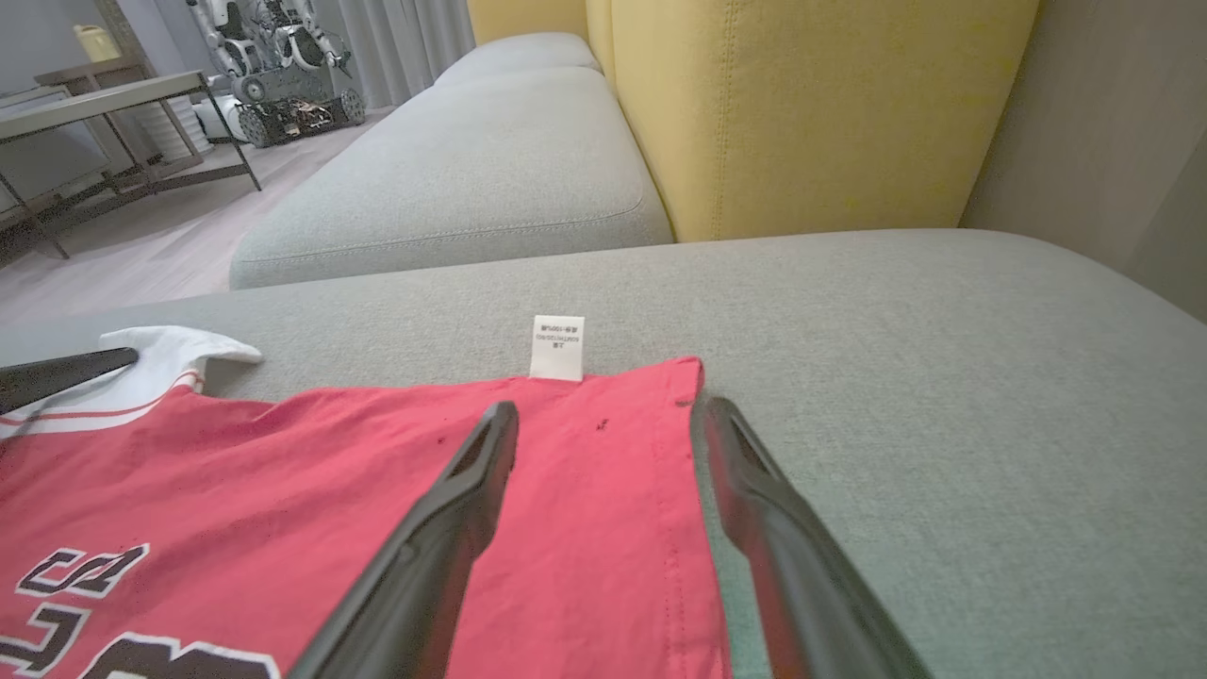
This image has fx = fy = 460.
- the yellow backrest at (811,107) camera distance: 41.7 centimetres
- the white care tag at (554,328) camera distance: 22.9 centimetres
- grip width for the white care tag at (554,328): 2.5 centimetres
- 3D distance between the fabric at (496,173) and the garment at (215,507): 51.6 centimetres
